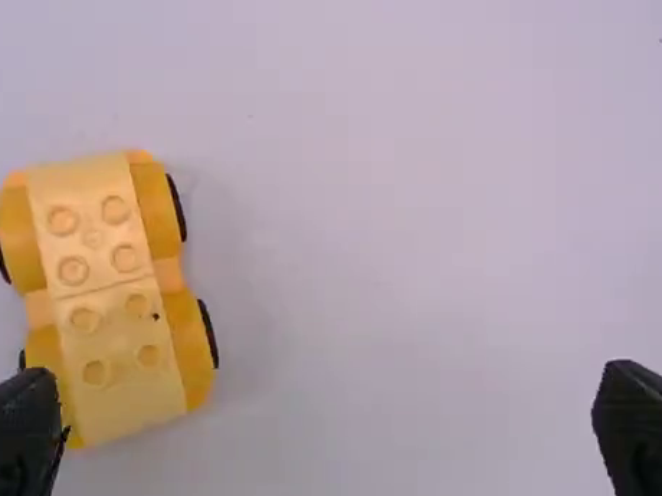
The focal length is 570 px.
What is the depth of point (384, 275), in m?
0.25
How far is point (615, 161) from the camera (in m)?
0.30
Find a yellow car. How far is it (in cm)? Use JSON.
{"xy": [87, 233], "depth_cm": 17.7}
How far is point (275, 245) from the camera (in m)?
0.24
